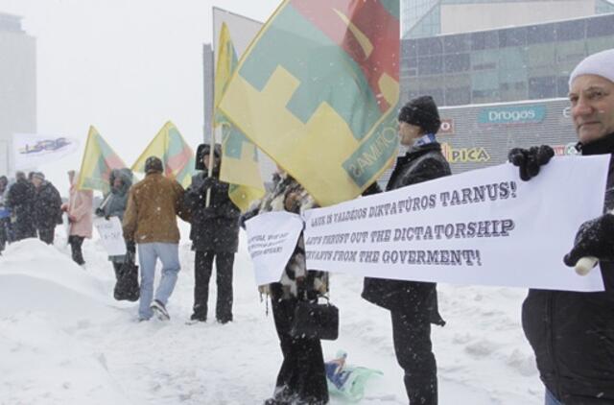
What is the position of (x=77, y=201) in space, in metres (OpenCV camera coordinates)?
(-4.16, -0.03, 11.70)

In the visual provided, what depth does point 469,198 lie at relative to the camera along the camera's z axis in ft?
7.77

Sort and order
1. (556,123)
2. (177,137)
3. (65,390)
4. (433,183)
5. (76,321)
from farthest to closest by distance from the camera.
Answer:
(556,123) > (177,137) > (76,321) > (65,390) > (433,183)

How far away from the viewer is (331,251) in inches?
139

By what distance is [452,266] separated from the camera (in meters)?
2.44

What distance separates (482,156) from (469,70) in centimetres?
1322

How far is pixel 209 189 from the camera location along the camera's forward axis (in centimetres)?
681

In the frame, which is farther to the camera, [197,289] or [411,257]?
[197,289]

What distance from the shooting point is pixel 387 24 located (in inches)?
144

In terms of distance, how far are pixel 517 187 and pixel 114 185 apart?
305 inches

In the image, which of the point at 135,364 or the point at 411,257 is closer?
the point at 411,257

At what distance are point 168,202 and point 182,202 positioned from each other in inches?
7.9

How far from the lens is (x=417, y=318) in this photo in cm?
322

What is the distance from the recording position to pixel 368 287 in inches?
129

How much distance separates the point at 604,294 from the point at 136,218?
6.34 m

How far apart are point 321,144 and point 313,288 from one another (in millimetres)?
1031

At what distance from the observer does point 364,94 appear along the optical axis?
367 centimetres

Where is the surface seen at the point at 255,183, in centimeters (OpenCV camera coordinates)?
(-38, -14, 476)

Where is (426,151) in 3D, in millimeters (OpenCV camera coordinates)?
(620, -266, 3354)

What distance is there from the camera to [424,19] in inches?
2239

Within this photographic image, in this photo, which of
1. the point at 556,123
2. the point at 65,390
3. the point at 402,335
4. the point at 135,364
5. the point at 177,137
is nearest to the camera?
the point at 402,335

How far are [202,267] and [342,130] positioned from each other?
162 inches
